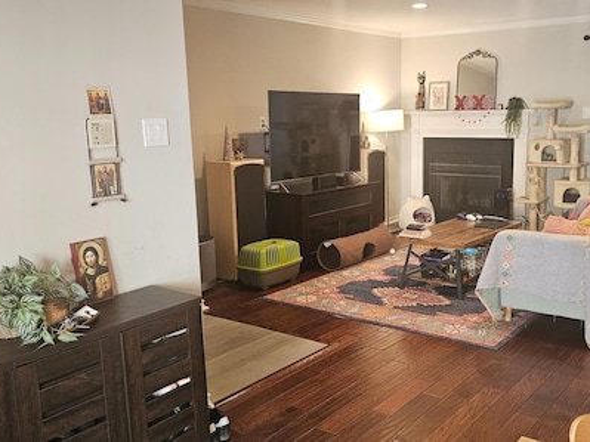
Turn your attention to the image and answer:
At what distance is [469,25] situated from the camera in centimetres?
704

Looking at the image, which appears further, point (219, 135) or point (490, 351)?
point (219, 135)

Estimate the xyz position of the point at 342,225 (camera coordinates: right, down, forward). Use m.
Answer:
(0.47, 0.04, 6.18)

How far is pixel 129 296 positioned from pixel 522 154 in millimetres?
5399

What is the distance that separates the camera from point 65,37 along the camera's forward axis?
94.3 inches

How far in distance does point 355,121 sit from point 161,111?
161 inches

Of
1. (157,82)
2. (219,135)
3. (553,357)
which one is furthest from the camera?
(219,135)

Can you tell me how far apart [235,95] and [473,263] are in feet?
8.42

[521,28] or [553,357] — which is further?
[521,28]

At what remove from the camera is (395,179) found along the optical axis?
7871mm

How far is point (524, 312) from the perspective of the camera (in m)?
4.26

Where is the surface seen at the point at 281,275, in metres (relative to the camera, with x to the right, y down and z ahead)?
(-0.11, 0.46, 5.30)

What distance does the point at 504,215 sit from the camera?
705 centimetres

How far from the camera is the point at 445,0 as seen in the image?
5463mm

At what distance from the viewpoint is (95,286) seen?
8.30ft

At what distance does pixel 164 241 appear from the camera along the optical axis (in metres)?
2.80

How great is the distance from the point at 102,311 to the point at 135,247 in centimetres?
35

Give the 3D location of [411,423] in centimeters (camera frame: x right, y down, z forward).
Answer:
(53, 93, 285)

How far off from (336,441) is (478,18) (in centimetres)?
519

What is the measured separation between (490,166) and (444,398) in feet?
15.1

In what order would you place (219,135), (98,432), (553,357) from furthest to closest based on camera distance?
(219,135), (553,357), (98,432)

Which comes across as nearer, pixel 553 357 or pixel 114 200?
pixel 114 200

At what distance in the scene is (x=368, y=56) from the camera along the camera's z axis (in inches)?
286
